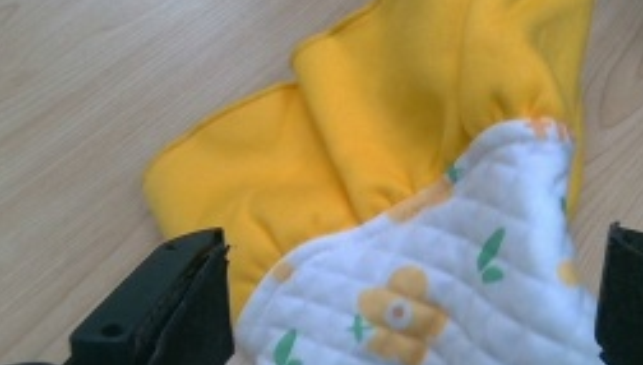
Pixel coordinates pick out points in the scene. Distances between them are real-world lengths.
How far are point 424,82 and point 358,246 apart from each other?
5.4cm

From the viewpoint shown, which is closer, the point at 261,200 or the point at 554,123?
the point at 554,123

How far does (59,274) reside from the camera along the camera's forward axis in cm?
22.0

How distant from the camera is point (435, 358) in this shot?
154mm

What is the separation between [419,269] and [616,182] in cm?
12.1

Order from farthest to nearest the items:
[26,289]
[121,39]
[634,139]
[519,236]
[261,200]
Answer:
[121,39] → [634,139] → [26,289] → [261,200] → [519,236]

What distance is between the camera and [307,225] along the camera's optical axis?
0.19 meters

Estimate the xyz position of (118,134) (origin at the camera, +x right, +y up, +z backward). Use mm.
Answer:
(-90, 21, -256)

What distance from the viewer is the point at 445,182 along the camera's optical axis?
16.7cm

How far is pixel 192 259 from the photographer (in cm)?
8.7

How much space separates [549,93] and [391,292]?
7.1 centimetres

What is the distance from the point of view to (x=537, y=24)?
0.16 metres

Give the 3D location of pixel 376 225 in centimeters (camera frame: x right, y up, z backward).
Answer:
(1.8, -1.4, -17.7)

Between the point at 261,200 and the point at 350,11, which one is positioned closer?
the point at 261,200

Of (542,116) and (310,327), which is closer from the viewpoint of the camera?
(542,116)

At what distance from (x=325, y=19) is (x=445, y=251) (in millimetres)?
170

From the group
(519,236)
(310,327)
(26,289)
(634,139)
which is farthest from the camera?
(634,139)

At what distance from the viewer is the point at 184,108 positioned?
0.858ft

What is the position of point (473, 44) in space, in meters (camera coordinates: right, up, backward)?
(0.042, 0.038, -0.154)

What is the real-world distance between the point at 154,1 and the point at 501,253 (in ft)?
0.78

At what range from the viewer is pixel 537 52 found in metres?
0.15

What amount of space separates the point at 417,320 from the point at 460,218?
3.3 cm

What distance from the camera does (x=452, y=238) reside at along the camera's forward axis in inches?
6.12
